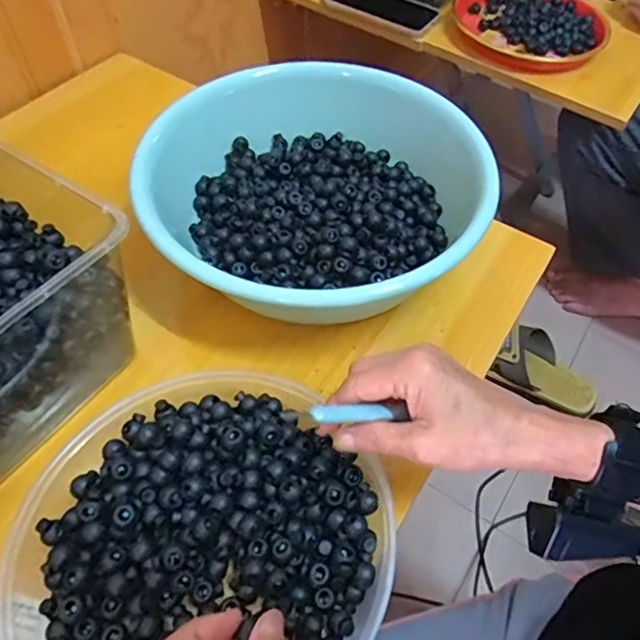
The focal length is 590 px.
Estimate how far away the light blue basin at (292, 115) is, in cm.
53.1
